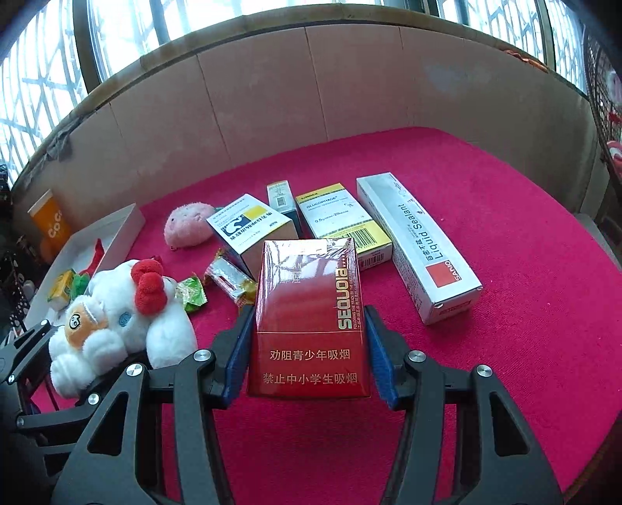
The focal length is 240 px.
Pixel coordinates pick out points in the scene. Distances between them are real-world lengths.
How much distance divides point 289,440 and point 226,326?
0.105 m

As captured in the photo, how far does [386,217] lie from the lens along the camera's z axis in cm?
19.7

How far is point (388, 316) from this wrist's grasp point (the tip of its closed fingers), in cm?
6.7

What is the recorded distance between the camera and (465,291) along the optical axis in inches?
5.13

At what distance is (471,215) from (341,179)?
17.7cm

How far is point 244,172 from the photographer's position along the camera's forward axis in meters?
0.406

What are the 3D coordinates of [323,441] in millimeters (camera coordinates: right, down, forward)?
(9, 111, 110)

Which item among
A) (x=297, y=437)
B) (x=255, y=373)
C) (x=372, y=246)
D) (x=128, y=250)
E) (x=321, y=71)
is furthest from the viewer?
(x=321, y=71)

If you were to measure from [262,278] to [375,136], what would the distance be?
421 mm

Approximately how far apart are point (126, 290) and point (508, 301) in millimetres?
263

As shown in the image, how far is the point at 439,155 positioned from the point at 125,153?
58.4 centimetres

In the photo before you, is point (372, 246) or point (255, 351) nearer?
point (255, 351)

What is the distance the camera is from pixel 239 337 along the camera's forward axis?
90 mm

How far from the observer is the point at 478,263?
0.569 feet

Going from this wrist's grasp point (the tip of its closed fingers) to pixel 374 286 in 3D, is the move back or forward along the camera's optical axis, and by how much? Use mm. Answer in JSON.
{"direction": "forward", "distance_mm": 56}

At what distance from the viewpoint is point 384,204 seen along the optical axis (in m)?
0.211

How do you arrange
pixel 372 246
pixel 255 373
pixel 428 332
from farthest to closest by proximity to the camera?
pixel 372 246 → pixel 428 332 → pixel 255 373

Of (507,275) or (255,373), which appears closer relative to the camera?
(255,373)

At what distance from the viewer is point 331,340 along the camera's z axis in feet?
0.316

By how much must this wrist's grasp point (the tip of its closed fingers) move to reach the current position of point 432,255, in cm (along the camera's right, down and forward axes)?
(9.0, -3.6, 2.8)

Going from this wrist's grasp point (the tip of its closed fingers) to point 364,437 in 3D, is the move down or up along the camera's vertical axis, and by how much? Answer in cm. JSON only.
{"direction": "down", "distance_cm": 7.1}

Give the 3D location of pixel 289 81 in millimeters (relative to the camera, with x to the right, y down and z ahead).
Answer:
(-33, -310, 348)

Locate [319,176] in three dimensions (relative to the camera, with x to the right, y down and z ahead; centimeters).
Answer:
(1.7, -11.3, 33.5)

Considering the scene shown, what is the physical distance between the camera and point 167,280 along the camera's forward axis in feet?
0.382

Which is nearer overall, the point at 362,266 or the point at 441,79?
the point at 362,266

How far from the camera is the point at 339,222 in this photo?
0.214 metres

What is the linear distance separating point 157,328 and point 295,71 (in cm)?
43.8
